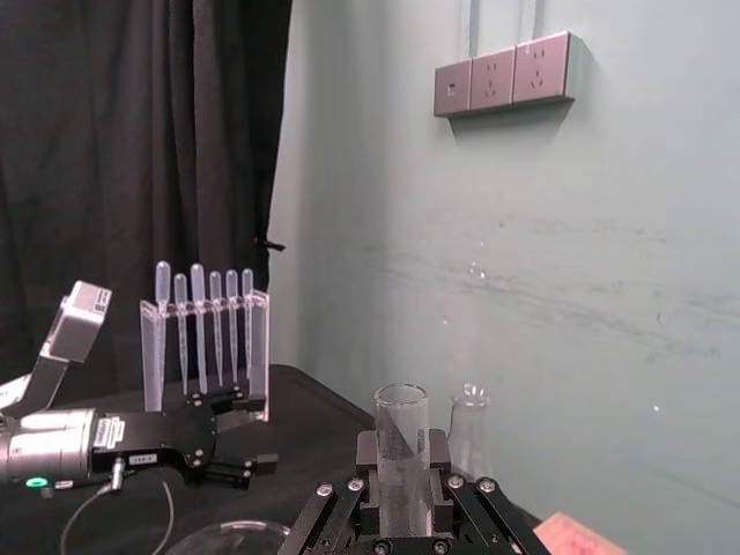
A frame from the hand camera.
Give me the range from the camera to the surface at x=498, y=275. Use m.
0.858 metres

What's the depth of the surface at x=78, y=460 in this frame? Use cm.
35.8 centimetres

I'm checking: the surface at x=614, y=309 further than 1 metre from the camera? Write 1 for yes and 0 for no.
0

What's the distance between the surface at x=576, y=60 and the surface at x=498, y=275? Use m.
0.376 metres

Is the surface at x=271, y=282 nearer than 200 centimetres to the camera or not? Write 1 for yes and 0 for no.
1

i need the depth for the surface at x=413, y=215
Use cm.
102.8 centimetres

